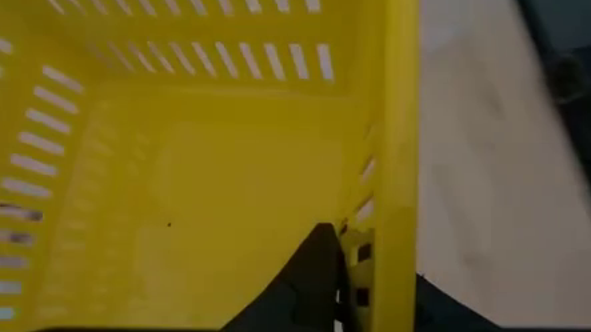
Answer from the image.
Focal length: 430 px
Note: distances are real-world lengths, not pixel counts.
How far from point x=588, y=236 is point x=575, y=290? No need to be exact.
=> ~6 cm.
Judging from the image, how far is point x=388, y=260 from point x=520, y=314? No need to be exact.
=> ~45 cm.
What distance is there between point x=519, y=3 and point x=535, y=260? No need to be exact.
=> ~29 cm.
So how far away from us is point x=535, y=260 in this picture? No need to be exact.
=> ~44 cm.
